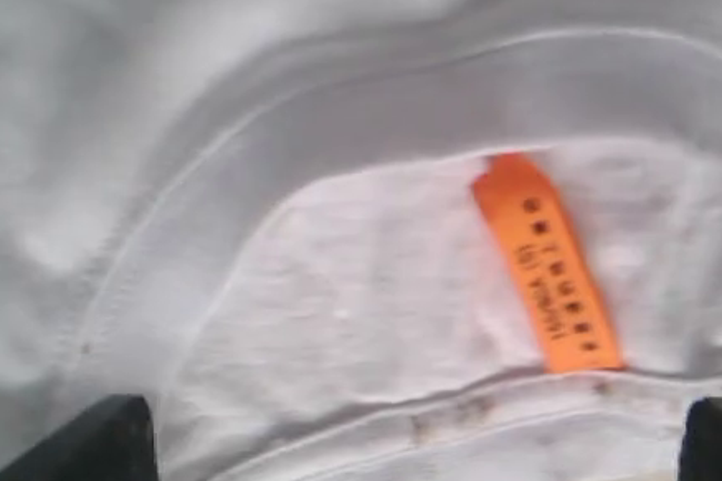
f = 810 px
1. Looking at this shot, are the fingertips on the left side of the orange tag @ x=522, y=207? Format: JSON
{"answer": true}
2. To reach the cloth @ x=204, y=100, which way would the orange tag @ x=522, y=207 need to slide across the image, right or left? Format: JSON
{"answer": "left"}
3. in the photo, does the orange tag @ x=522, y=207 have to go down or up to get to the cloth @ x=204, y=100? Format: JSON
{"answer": "up"}
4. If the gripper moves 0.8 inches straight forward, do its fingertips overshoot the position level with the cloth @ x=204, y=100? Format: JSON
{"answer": false}
